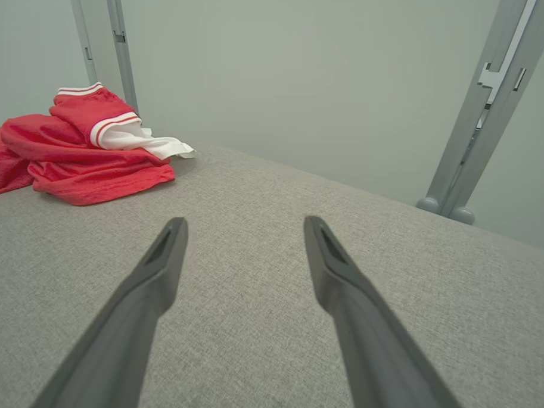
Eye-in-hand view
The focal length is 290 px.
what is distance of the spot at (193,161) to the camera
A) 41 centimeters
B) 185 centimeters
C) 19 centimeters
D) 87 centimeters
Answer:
A
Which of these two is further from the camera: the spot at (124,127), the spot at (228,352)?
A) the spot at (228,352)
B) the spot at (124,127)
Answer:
B
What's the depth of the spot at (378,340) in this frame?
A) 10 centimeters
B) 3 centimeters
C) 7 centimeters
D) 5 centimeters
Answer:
C
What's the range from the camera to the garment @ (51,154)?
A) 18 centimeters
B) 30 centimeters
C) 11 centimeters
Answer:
B
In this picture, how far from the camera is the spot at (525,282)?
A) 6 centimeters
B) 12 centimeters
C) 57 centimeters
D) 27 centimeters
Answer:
D
